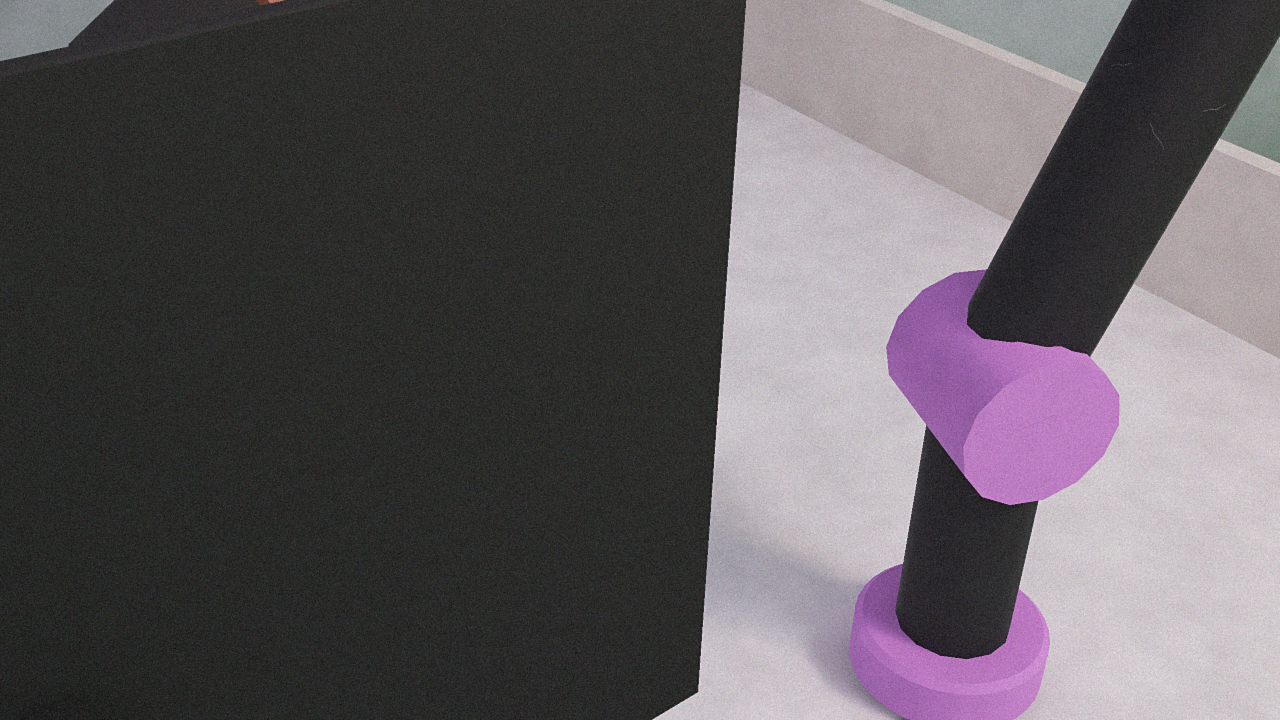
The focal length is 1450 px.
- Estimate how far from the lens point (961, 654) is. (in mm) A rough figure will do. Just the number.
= 772
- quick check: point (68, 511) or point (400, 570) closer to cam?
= point (68, 511)
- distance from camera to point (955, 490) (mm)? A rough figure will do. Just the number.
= 720
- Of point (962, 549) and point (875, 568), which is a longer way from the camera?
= point (875, 568)
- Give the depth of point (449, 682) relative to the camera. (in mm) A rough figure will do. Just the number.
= 514
